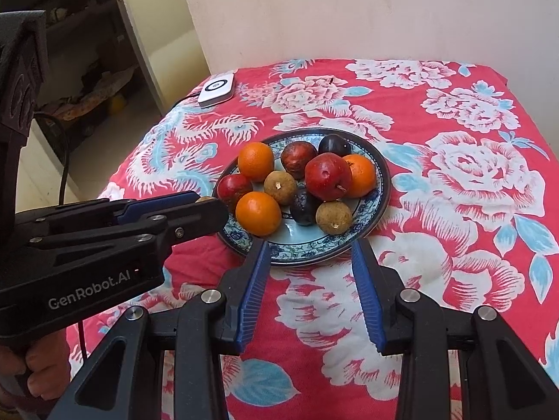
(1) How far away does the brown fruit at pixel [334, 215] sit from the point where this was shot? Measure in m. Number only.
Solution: 0.173
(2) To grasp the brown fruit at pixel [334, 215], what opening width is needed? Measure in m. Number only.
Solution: 0.025
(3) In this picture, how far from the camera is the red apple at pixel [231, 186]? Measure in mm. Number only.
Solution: 199
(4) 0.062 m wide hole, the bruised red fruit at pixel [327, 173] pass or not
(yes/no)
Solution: yes
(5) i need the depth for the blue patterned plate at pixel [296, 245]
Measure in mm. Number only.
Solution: 183
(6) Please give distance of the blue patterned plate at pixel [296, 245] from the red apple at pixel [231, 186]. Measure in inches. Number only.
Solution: 2.7
